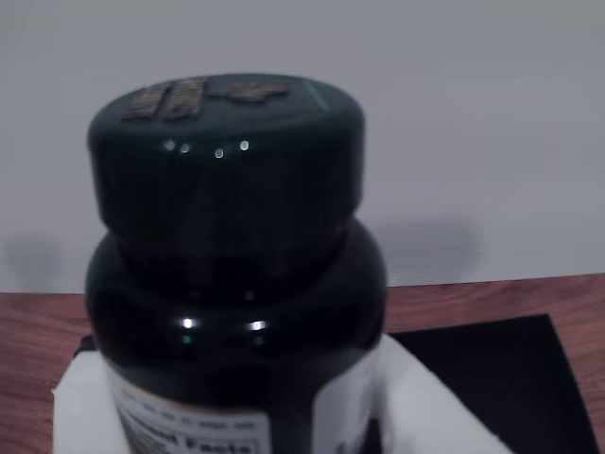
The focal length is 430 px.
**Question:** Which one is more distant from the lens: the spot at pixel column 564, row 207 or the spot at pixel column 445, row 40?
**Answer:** spot at pixel column 564, row 207

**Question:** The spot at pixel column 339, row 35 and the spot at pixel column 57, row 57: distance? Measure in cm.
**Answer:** 22.8

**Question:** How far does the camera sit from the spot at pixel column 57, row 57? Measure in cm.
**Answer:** 29.1

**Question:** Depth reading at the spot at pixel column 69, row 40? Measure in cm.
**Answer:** 28.3

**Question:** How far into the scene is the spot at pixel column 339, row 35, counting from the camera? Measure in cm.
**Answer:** 28.9

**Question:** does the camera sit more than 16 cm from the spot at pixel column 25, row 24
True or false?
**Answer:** True

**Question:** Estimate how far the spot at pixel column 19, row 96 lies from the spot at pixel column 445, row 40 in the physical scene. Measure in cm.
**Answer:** 36.0

